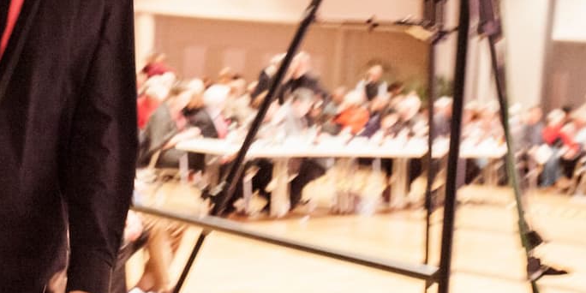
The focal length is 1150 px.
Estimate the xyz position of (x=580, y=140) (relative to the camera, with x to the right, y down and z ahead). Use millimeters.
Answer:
(3588, -83, 15198)

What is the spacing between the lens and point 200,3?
18.1 m

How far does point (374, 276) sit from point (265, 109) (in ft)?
17.2

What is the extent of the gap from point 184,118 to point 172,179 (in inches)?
28.7

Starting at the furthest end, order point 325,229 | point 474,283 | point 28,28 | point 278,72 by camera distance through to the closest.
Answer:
point 325,229 → point 474,283 → point 278,72 → point 28,28

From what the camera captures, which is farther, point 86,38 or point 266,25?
point 266,25

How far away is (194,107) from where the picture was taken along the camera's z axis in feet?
33.4

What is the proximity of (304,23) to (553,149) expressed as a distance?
42.6 feet

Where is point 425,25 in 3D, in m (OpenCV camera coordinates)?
(0.32, -0.30, 2.89)

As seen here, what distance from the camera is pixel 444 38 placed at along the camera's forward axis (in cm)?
298

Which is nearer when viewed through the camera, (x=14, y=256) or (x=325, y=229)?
(x=14, y=256)

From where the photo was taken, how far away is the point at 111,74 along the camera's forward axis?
1.72 meters

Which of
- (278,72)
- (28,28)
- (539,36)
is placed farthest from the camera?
(539,36)

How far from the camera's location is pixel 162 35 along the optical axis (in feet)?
61.6

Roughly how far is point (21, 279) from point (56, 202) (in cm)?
13

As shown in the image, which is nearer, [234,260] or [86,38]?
[86,38]

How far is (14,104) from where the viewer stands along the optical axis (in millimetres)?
1625

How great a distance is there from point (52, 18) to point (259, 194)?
8.70 m

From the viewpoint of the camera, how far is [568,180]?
50.4ft

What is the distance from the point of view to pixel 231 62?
18586mm

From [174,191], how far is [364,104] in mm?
2753

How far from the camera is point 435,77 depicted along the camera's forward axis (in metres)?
3.17

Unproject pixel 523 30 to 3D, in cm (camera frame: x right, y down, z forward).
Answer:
(328, -169, 1718)
